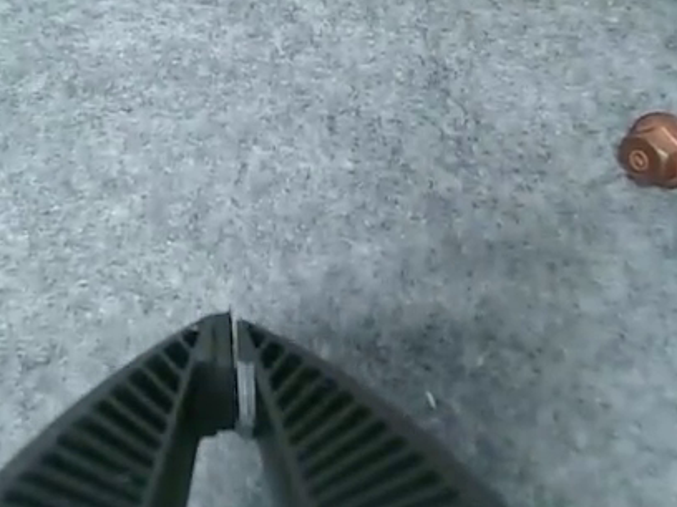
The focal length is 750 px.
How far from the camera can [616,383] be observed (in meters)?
0.18

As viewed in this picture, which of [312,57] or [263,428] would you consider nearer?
[263,428]

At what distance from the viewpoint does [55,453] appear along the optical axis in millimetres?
90

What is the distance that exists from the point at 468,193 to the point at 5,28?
0.14 meters

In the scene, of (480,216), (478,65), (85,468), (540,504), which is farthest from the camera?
(478,65)

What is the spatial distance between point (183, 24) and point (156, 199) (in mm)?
60

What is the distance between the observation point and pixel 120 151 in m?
0.20

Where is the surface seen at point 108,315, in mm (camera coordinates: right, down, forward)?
(-56, 15, 179)

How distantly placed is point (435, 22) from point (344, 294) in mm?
94

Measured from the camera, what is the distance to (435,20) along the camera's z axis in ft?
0.74

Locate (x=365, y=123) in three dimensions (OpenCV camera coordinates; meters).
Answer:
(0.008, -0.036, 0.209)

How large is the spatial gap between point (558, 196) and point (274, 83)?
0.08m

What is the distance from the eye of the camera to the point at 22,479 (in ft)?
0.28

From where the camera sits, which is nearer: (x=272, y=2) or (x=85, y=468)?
(x=85, y=468)

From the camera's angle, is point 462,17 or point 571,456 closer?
point 571,456

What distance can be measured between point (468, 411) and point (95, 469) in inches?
4.23

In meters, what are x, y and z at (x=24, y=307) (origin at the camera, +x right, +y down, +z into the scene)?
(-0.076, 0.013, 0.178)

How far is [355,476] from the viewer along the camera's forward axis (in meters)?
0.09

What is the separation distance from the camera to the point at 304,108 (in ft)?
0.69

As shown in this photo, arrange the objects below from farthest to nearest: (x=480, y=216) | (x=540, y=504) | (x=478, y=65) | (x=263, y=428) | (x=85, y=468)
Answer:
1. (x=478, y=65)
2. (x=480, y=216)
3. (x=540, y=504)
4. (x=263, y=428)
5. (x=85, y=468)

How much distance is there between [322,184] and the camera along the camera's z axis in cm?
19.9

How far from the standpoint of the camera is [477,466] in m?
0.17

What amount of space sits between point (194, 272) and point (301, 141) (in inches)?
1.88
